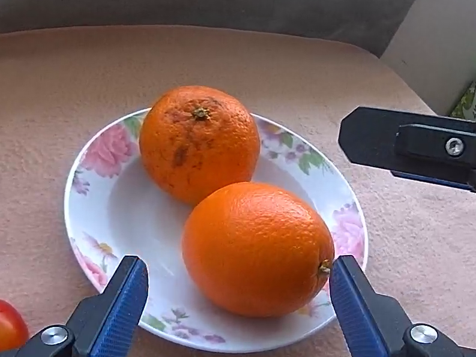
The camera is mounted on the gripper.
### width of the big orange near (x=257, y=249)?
6.6 cm

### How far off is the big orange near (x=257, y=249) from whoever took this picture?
14.8 cm

